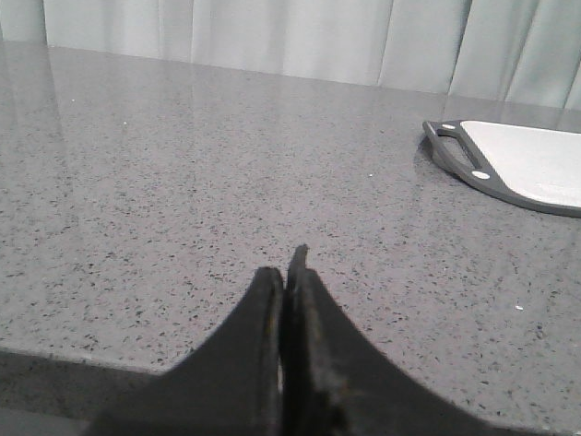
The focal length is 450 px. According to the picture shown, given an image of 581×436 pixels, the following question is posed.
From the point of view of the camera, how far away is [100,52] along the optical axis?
764mm

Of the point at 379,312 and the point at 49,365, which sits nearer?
the point at 49,365

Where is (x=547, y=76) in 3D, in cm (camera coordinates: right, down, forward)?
(41.1, -22.6, 71.9)

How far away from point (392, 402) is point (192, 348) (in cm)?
15.3

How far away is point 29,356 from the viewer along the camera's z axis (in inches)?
7.59

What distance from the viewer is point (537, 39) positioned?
2.252 ft

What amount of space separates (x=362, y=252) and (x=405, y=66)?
529mm

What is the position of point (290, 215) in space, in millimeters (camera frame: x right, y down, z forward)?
(0, -2, 320)

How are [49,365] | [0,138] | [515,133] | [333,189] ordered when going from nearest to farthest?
[49,365] < [333,189] < [0,138] < [515,133]

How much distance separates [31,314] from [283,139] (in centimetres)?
30.0

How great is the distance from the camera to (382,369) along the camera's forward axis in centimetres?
7.5

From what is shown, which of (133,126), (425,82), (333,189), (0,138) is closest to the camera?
(333,189)

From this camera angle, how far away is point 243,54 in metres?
0.741

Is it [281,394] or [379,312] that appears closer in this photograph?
[281,394]

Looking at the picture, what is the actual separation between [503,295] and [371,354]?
212 mm

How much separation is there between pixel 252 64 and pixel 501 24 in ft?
1.284

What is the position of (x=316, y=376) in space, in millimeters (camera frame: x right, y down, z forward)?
(4, 25, 74)

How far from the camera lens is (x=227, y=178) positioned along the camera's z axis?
364 mm

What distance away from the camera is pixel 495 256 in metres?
0.298

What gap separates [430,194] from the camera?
0.376 m

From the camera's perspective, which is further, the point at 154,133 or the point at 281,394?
the point at 154,133

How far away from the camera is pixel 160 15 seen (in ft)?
2.372

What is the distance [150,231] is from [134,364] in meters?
0.107
